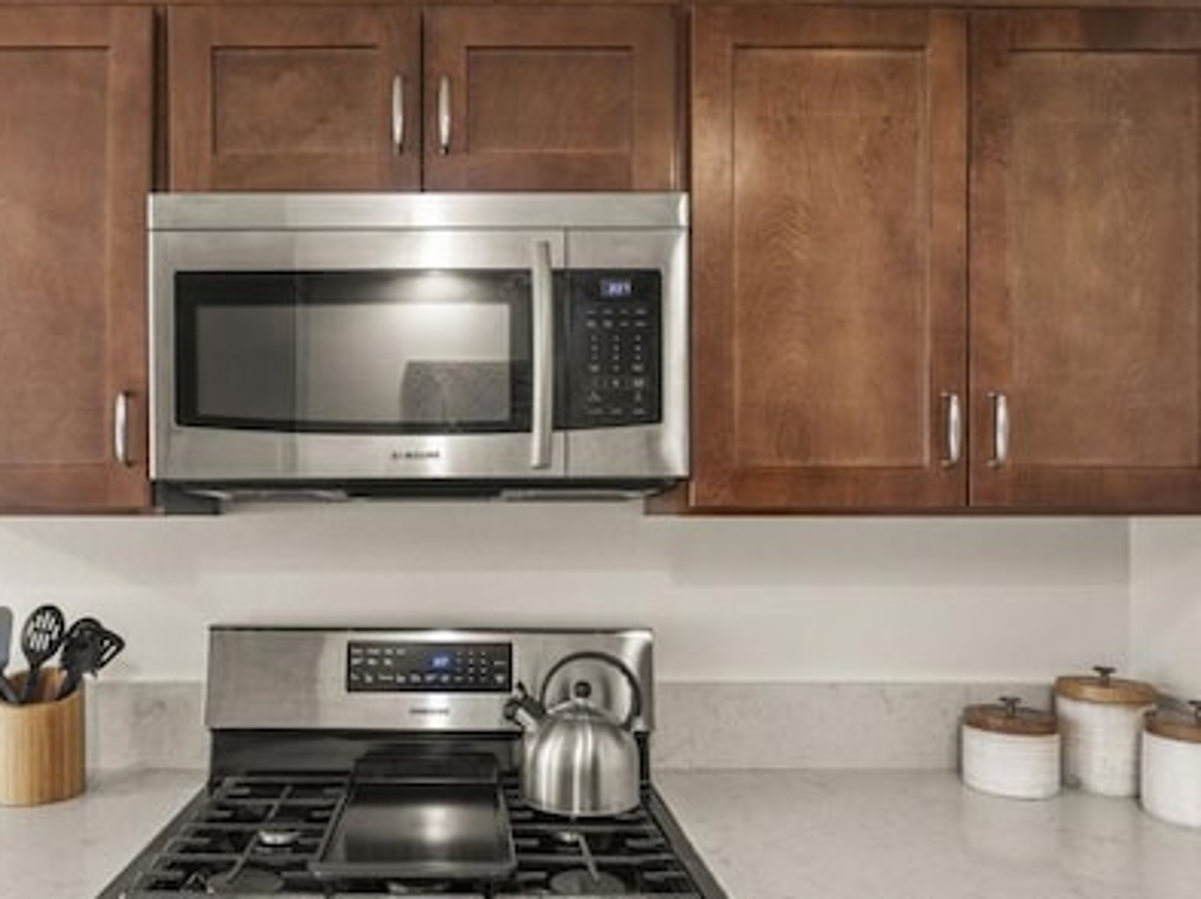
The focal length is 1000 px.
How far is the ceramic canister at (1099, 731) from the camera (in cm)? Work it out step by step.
Endpoints: (1105, 664), (1105, 796)
True size ≈ 22.4 cm
Apparent size = 796 - 664 = 132 px
Depth = focal length * true size / apparent size = 1000 * 22.4 / 132 = 169.7 cm
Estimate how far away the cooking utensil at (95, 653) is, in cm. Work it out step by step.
Endpoints: (57, 697), (120, 635)
True size ≈ 15.2 cm
Apparent size = sqrt((120 - 57)^2 + (697 - 635)^2) = 88 px
Depth = focal length * true size / apparent size = 1000 * 15.2 / 88 = 172.7 cm
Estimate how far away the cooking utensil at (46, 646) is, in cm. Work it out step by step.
Endpoints: (51, 604), (24, 703)
True size ≈ 17.7 cm
Apparent size = sqrt((51 - 24)^2 + (703 - 604)^2) = 103 px
Depth = focal length * true size / apparent size = 1000 * 17.7 / 103 = 171.8 cm
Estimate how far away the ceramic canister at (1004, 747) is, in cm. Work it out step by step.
Endpoints: (1010, 695), (1010, 798)
True size ≈ 17.3 cm
Apparent size = 798 - 695 = 103 px
Depth = focal length * true size / apparent size = 1000 * 17.3 / 103 = 168.0 cm
